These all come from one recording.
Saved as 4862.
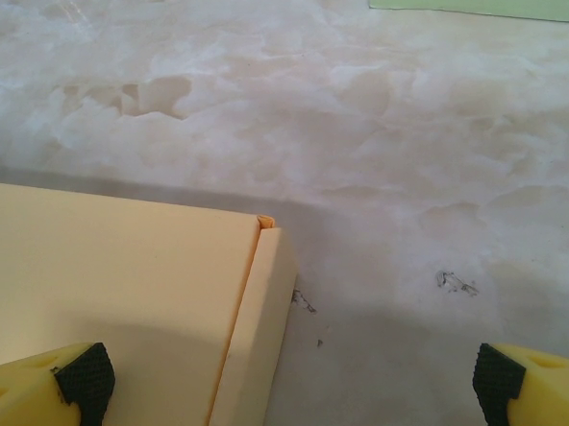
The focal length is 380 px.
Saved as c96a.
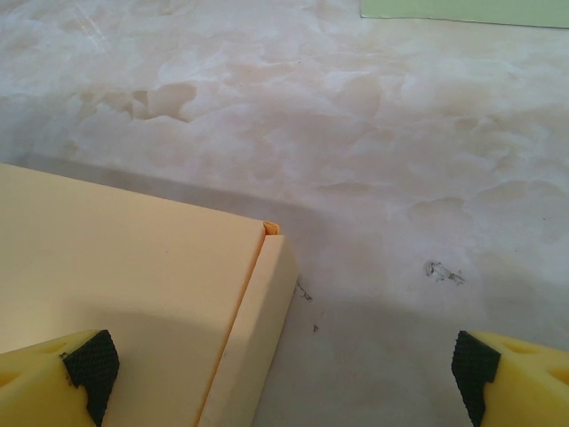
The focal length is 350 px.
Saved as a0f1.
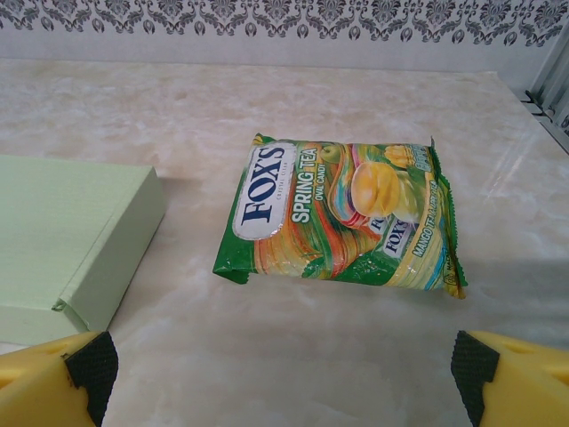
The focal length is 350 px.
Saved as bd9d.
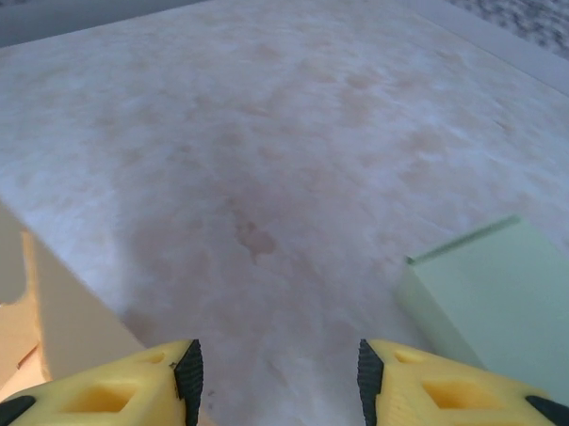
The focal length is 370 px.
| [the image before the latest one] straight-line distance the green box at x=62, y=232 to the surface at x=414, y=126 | 305 mm |
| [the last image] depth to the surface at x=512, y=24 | 477 mm |
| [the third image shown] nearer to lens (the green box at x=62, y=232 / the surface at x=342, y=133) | the green box at x=62, y=232 |
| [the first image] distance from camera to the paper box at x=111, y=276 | 107 mm |
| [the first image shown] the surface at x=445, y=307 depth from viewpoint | 124 mm |
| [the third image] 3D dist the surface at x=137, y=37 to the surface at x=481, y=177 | 402 mm |
